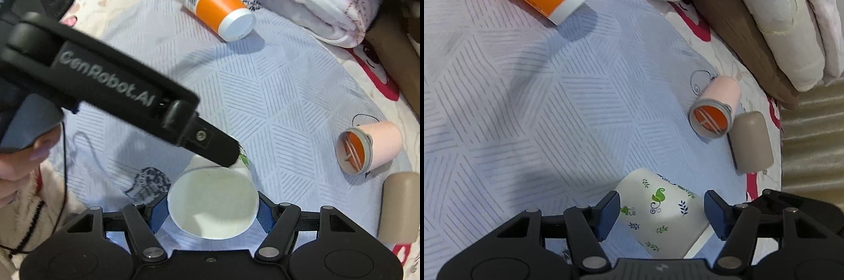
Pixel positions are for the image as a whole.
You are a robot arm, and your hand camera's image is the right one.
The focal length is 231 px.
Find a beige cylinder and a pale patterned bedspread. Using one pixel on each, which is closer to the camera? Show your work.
Beige cylinder: at (752, 143), depth ≈ 38.3 cm
Pale patterned bedspread: at (534, 106), depth ≈ 16.5 cm
Comparison: 16.5 < 38.3
Closer: pale patterned bedspread
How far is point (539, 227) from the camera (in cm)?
7.7
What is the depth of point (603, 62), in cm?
22.6
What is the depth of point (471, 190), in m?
0.116
